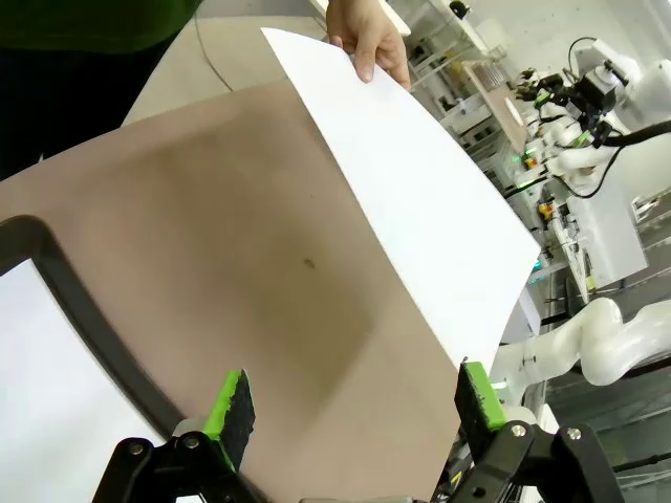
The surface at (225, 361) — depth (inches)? The surface at (225, 361) sits about 13.0 inches away.
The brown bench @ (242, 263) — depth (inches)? The brown bench @ (242, 263) sits about 15.1 inches away.
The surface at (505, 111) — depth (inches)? The surface at (505, 111) sits about 82.8 inches away.
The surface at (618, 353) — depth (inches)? The surface at (618, 353) sits about 24.1 inches away.
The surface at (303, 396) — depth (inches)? The surface at (303, 396) sits about 14.7 inches away.
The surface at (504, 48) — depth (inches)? The surface at (504, 48) sits about 158.4 inches away.
